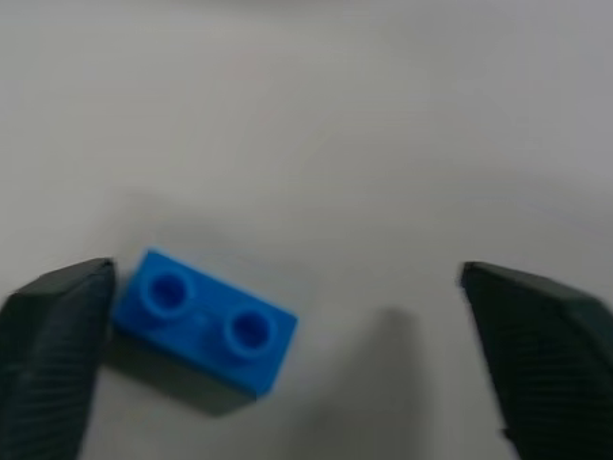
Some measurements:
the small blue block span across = 16 mm
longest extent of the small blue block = 31 mm
